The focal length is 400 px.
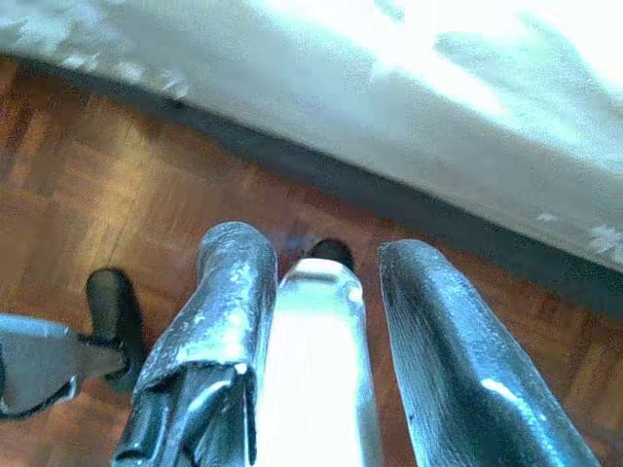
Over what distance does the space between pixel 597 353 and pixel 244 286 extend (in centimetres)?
78.8

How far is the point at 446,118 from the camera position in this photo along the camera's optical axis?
0.829ft

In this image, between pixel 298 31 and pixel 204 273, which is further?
pixel 298 31

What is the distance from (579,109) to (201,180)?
0.518 m

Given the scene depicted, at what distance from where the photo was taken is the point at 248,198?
62.1cm

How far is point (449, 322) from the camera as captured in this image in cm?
6.2

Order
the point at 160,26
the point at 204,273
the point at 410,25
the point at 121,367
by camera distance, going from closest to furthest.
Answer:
1. the point at 204,273
2. the point at 410,25
3. the point at 160,26
4. the point at 121,367

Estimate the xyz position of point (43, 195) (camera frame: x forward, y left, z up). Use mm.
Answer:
(625, 434, 57)

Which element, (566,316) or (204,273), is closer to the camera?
(204,273)

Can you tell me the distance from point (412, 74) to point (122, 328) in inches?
22.13

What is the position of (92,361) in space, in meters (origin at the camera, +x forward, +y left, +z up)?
(0.474, 0.268, -0.161)

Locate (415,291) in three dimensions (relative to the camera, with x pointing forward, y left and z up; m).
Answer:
(0.073, -0.019, -0.011)

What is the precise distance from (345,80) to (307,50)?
0.103ft

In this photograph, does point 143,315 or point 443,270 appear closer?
point 443,270

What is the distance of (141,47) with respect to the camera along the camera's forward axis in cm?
30.4

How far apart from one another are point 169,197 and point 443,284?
23.97 inches

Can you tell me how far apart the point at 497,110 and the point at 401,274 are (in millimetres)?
195

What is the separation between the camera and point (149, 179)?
0.620m

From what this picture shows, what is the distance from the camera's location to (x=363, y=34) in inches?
8.43

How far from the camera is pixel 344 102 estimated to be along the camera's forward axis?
276 millimetres

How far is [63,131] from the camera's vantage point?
0.613 metres

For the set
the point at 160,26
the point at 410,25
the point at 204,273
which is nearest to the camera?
the point at 204,273

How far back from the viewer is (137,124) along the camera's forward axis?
0.611 m
